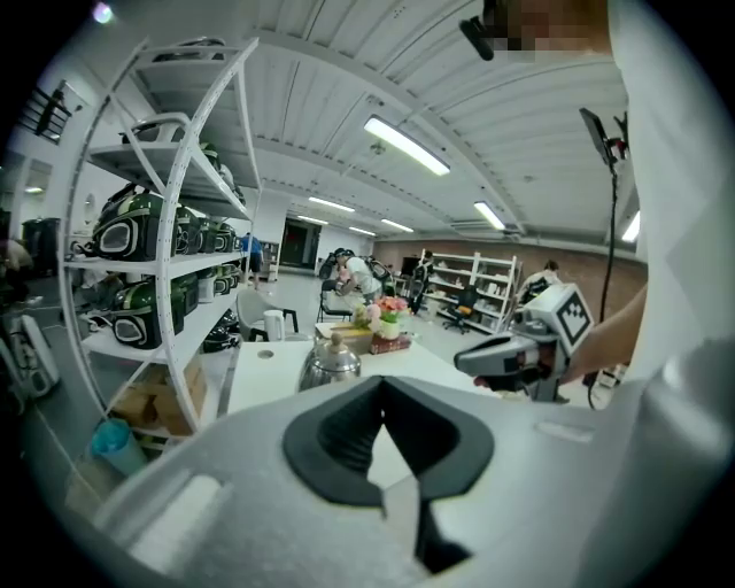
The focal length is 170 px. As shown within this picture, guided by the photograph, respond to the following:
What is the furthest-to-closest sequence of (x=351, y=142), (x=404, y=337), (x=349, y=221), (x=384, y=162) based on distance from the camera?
(x=349, y=221)
(x=384, y=162)
(x=351, y=142)
(x=404, y=337)

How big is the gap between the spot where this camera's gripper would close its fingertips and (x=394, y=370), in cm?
56.8

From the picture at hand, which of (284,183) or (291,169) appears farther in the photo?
(284,183)

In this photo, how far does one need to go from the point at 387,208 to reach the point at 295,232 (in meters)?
3.022

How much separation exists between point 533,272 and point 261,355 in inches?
199.12

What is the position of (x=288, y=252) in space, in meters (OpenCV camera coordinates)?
(-2.818, -1.288, 5.203)

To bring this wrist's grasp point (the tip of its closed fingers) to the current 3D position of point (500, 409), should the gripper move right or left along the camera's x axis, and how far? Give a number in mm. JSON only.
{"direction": "right", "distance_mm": 42}

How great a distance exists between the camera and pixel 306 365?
29.4 centimetres

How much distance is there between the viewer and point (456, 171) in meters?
2.344

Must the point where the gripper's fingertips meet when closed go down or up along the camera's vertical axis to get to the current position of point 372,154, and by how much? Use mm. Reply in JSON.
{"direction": "up", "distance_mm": 1825}

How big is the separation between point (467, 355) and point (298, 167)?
429.1cm

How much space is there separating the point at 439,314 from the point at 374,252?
3.006 meters

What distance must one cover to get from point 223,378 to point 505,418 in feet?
5.246

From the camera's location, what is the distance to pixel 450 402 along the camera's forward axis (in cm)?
6.7

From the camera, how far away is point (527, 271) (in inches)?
133.95

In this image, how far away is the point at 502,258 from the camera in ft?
12.855

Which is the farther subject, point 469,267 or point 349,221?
point 349,221

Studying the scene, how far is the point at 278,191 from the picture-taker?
3.987 m

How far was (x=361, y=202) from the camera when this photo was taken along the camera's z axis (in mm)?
4735

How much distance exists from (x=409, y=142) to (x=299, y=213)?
14.701 ft

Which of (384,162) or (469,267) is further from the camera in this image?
(469,267)

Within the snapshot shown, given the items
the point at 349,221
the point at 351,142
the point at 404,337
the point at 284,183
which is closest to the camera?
the point at 404,337

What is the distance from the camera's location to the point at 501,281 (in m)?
3.794

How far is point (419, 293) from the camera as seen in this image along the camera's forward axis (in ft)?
13.841

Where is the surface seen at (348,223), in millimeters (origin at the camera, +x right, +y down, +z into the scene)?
(-888, -2235, 5398)

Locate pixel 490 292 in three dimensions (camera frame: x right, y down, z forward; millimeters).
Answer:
(2872, 15, 3871)

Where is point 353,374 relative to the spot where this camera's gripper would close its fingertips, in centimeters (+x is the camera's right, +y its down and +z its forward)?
(-4.7, 9.2, 17.3)
